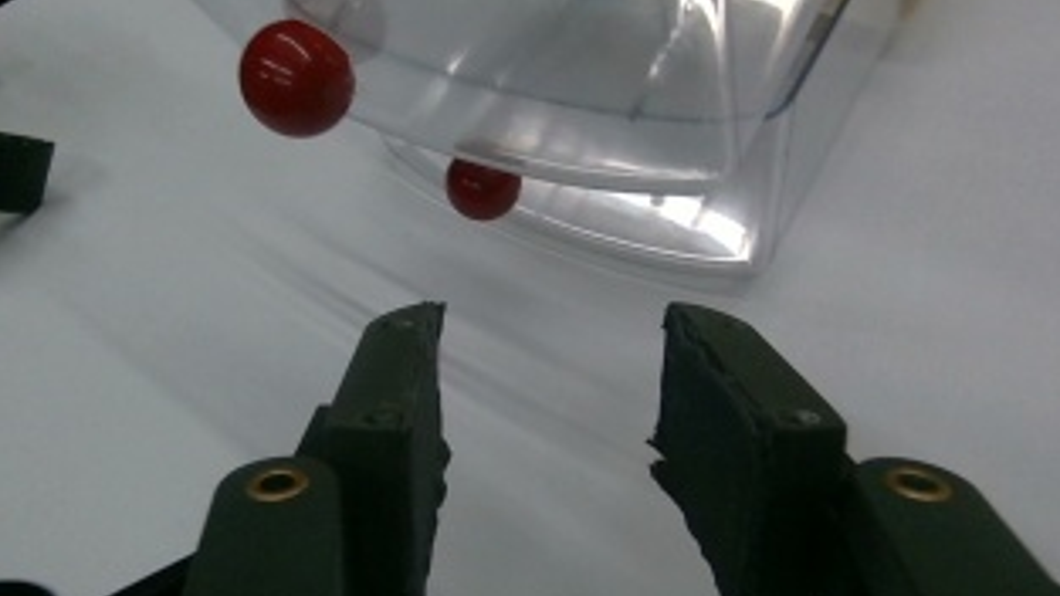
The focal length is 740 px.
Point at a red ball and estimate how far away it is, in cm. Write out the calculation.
Position in the image: (296, 76)
Opposite edges: (298, 22), (298, 137)
Apparent size = 137 − 22 = 115 px
Physical size ≈ 1.7 cm
Distance from the camera = focal length × physical size / apparent size = 740 × 1.7 / 115 = 10.9 cm
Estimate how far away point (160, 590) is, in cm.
6.5
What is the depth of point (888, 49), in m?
0.219
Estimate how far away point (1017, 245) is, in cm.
17.1
